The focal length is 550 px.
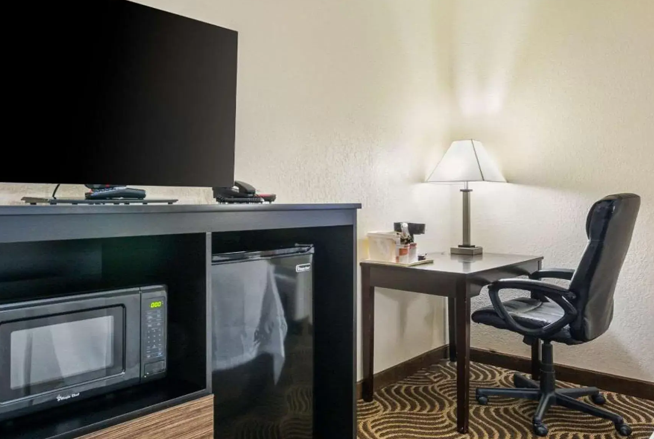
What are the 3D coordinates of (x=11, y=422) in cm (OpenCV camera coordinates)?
(-65, 42, 108)

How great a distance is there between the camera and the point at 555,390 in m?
2.76

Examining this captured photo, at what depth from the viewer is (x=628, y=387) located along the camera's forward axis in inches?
120

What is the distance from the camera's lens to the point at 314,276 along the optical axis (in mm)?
1778

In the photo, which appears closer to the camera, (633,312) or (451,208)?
(633,312)

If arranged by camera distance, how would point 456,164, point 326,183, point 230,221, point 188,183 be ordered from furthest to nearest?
point 456,164, point 326,183, point 188,183, point 230,221

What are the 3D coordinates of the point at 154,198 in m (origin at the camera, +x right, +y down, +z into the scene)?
(-0.52, -0.06, 1.62)

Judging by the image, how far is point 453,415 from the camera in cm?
268

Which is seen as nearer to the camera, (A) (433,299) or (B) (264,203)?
(B) (264,203)

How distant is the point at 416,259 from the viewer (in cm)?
280

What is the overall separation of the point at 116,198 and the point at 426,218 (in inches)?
91.8

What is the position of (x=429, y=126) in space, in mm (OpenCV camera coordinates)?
(612, -562, 3399)

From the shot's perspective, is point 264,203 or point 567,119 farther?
point 567,119

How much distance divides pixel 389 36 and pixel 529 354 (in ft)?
6.61

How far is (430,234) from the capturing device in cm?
339

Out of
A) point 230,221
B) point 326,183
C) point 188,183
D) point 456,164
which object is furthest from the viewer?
point 456,164

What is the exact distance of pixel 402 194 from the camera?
3.15 metres

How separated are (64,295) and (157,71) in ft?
2.42

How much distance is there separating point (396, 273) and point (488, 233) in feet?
3.43

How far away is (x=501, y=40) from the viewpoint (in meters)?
3.40

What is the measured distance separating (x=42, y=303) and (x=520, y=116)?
2.95 metres

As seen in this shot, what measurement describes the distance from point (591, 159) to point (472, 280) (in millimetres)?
1148

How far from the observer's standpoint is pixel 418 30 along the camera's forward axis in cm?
328
